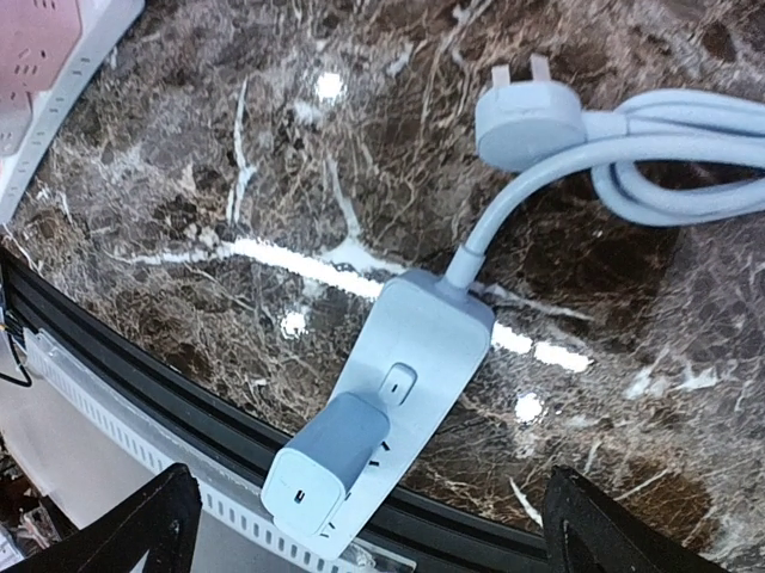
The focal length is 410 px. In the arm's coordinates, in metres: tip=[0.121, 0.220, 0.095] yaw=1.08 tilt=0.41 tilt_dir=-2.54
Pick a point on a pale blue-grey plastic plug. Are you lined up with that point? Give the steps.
Pale blue-grey plastic plug: at (314, 472)
Spot straight below the gripper: (431, 388)
Error right in the picture ~ -0.027 m
Error up in the picture ~ -0.015 m
Picture right, in the arm's axes = (cos(yaw), sin(yaw)) = (cos(1.08), sin(1.08)) = (0.471, 0.882)
Picture up, in the arm's axes = (-sin(yaw), cos(yaw)) = (-0.882, 0.471)
Move = error right * picture right + error up * picture up = -0.027 * (0.471, 0.882) + (-0.015) * (-0.882, 0.471) = (0.001, -0.031) m
New position = tip + move = (0.121, 0.220) + (0.001, -0.031) = (0.122, 0.189) m
Distance to move = sqrt(0.001**2 + (-0.031)**2) = 0.031 m
Lined up (within 0.02 m)? 0.031 >= 0.02, so no
